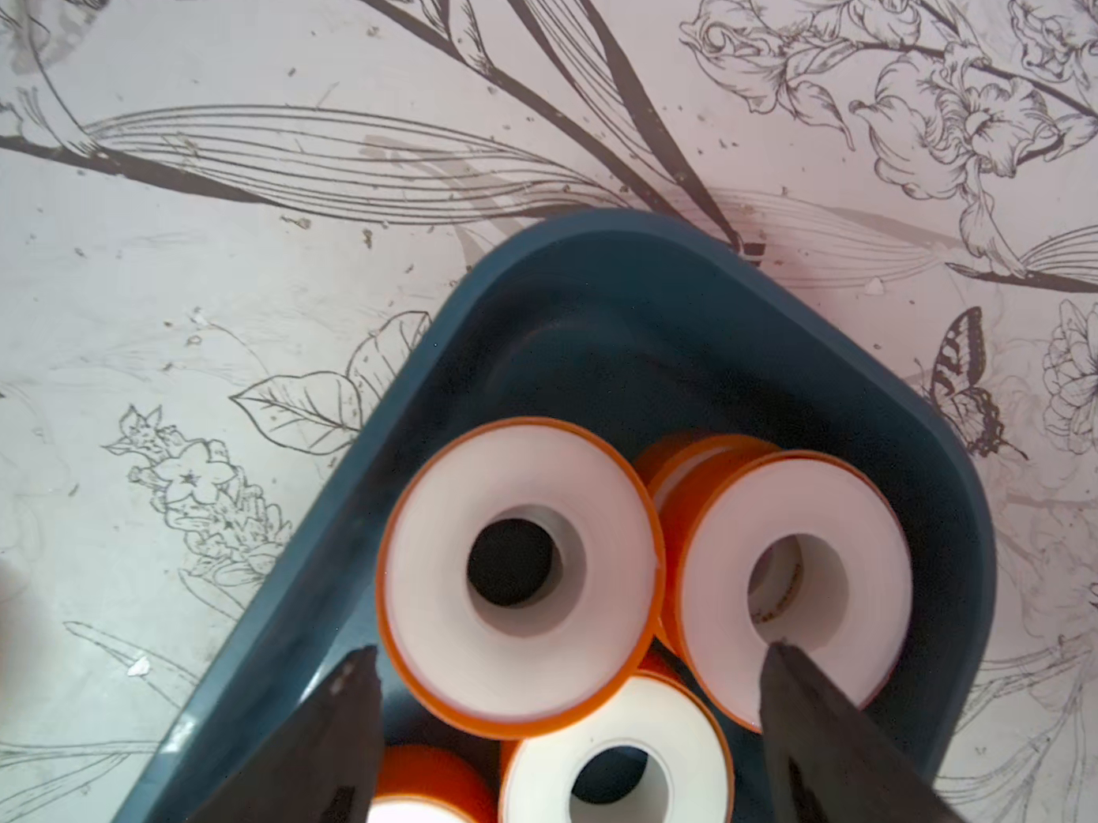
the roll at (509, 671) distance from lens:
13.2 cm
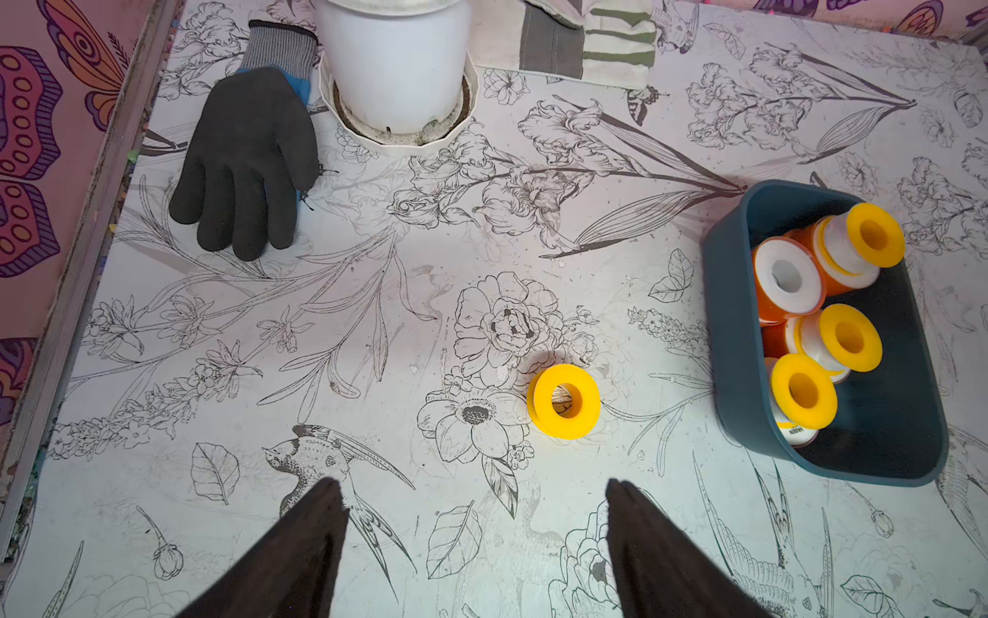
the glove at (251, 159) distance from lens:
31.7 cm
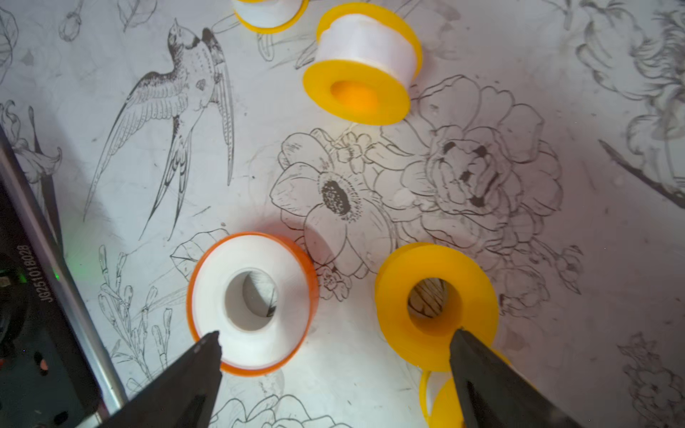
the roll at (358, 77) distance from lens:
11.9 cm
